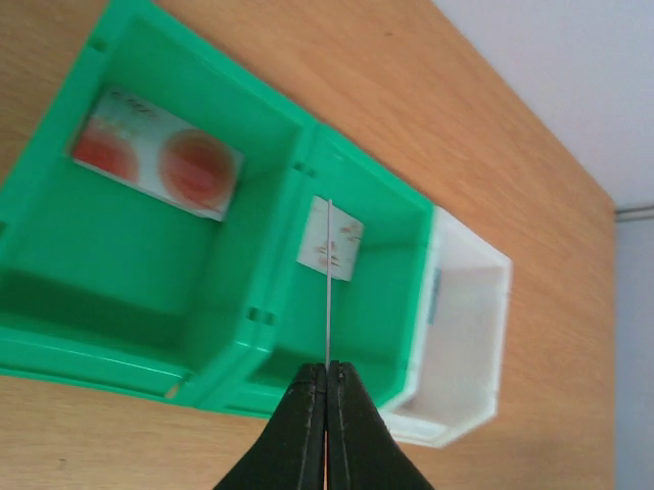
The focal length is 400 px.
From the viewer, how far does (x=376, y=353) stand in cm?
28.6

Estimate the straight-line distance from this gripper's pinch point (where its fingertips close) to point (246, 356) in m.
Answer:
0.120

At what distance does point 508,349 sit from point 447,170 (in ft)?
0.797

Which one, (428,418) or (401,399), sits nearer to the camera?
(401,399)

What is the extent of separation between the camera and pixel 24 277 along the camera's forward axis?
0.687 ft

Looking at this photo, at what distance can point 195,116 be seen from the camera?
0.840 feet

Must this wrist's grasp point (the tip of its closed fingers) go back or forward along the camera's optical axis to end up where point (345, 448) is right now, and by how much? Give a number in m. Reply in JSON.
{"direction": "back", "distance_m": 0.037}

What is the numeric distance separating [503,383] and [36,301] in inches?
19.26

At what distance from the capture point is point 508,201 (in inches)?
21.41

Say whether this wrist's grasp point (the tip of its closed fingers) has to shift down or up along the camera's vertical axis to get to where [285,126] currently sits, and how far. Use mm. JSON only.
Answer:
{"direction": "up", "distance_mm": 104}

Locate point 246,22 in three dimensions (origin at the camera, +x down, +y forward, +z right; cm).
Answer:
(-17.3, 31.3, -6.1)

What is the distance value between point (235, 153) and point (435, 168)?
0.252 meters

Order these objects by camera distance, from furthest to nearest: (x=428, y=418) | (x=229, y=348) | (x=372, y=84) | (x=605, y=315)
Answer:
(x=605, y=315) > (x=372, y=84) > (x=428, y=418) > (x=229, y=348)

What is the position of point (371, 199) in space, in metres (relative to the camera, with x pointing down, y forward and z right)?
(-0.033, 0.306, 0.036)

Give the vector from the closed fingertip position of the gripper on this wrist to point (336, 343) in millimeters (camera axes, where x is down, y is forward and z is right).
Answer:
(48, 226, 10)

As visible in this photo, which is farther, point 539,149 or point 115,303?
point 539,149

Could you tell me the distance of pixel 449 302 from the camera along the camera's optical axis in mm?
398

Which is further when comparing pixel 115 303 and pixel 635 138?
pixel 635 138

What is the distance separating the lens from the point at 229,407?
23.8 centimetres

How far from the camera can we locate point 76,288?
0.224 metres

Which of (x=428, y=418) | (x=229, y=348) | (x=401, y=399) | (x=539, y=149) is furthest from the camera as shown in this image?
(x=539, y=149)

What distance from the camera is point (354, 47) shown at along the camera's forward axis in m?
0.386

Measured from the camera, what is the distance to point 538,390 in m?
0.544

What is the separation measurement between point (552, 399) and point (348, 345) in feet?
1.401

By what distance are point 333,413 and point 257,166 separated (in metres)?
0.221

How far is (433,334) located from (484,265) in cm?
8.4

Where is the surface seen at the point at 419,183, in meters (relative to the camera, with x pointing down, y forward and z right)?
(-0.063, 0.427, 0.102)
